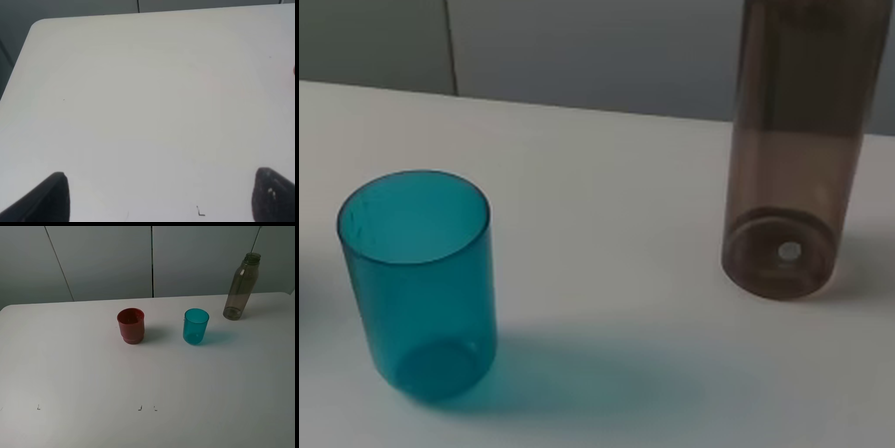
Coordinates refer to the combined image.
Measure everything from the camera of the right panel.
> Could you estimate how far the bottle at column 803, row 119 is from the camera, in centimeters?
50.7
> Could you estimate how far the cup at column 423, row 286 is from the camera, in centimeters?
48.0
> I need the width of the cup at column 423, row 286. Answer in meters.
0.066
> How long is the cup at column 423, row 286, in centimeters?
11.3
